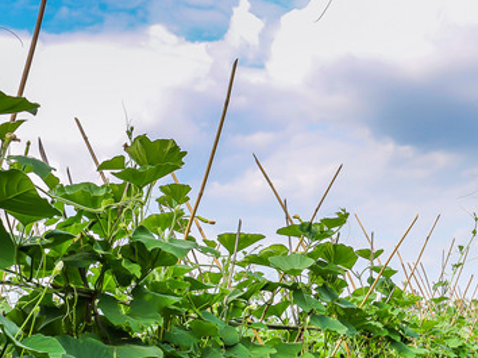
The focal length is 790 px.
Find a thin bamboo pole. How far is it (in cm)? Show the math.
Pixel: (212, 149)
Opposite edges: (187, 237), (236, 60)
Size in pixels = √((236 − 187)² + (237 − 60)²) = 184 px
Actual size ≈ 55.5 cm
Distance from the camera = focal length × actual size / size in pixels = 790 × 55.5 / 184 = 238.3 cm
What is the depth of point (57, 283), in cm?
179.9
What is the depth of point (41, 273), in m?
1.754
